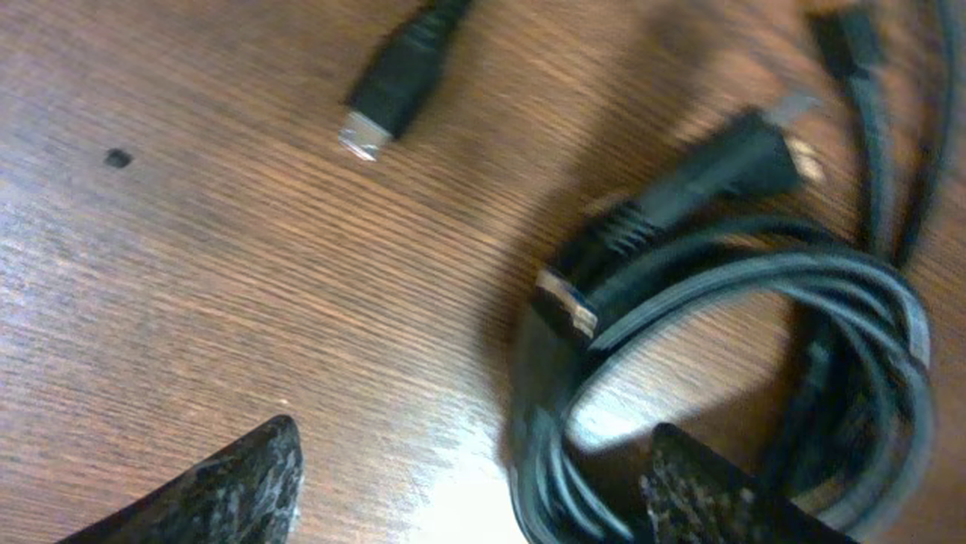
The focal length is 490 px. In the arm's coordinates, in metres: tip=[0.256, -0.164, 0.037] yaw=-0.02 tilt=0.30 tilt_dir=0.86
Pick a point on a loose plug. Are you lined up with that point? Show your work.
Loose plug: pixel (396, 92)
Spot straight below the gripper: (449, 352)
Error right in the image ≈ -0.012 m
Error up in the image ≈ 0.070 m
Image right, in the arm's axes = (cos(yaw), sin(yaw)) = (cos(-0.02), sin(-0.02)) = (1.000, -0.020)
Image up, in the arm's axes = (-sin(yaw), cos(yaw)) = (0.020, 1.000)
Move = error right × image right + error up × image up = -0.012 × (1.000, -0.020) + 0.070 × (0.020, 1.000) = (-0.011, 0.070) m
New position = tip + move = (0.256, -0.164) + (-0.011, 0.070) = (0.245, -0.094) m
Length of the move = √((-0.011)² + 0.070²) = 0.071 m
Lined up (within 0.02 m)? 0.071 ≥ 0.02, so no
